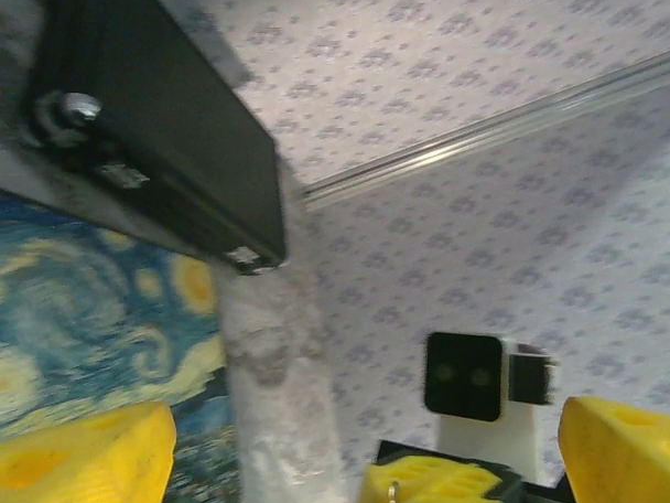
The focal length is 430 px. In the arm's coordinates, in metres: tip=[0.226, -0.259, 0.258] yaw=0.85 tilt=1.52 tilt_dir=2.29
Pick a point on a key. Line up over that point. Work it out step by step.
Key: at (390, 498)
Spot straight below the gripper: left of the picture
Gap right in the picture ≈ 0.053 m
Gap up in the picture ≈ 0.013 m
Picture right, in the arm's axes = (cos(yaw), sin(yaw)) = (cos(0.85), sin(0.85)) = (0.660, 0.751)
Picture up, in the arm's axes = (-sin(yaw), cos(yaw)) = (-0.751, 0.660)
Move = gap right × picture right + gap up × picture up = 0.053 × (0.660, 0.751) + 0.013 × (-0.751, 0.660) = (0.025, 0.048) m
New position = tip + move = (0.226, -0.259) + (0.025, 0.048) = (0.251, -0.211) m
Distance to move = √(0.025² + 0.048²) = 0.054 m
Already lined up (within 0.02 m)? 0.054 ≥ 0.02, so no
